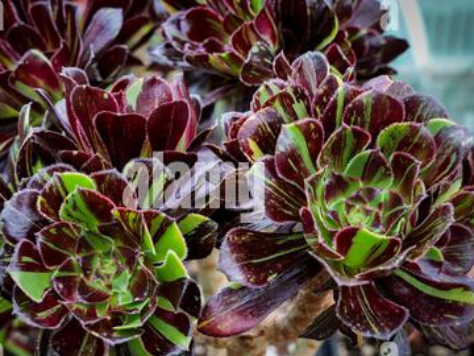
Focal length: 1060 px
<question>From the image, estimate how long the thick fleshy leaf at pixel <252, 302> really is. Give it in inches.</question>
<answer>My estimate is 4 in.</answer>
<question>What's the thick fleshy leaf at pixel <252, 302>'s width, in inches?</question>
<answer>Around 1 in, I'd say.</answer>
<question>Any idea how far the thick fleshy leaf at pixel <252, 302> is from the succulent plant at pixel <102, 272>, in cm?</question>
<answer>Straight line: 10 cm.</answer>
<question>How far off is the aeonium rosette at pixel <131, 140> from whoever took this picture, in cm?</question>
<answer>About 71 cm from the camera.</answer>
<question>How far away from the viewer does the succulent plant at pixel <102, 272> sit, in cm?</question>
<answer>70 cm from the camera.</answer>
